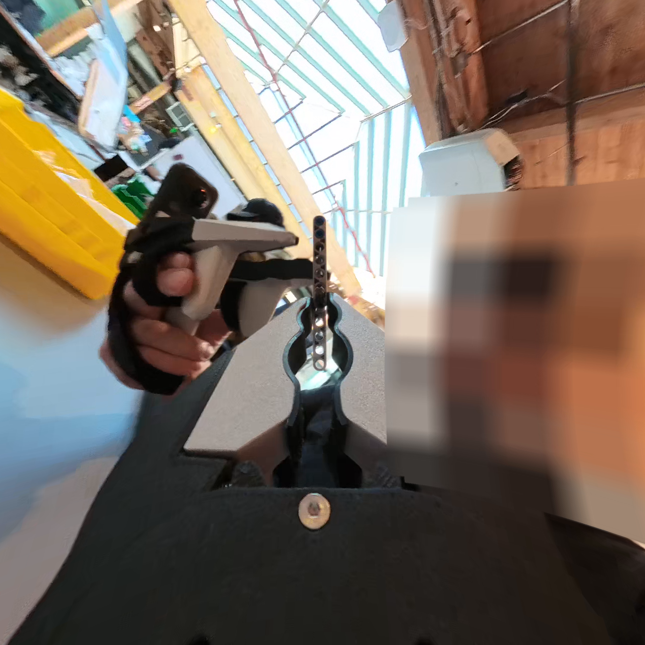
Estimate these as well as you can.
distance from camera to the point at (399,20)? 6.1 ft
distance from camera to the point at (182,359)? 0.7 ft
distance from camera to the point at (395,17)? 6.2 ft
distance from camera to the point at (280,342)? 0.3 ft
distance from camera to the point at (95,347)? 1.1 ft
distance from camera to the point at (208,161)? 11.0 ft
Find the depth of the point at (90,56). 12.2 ft
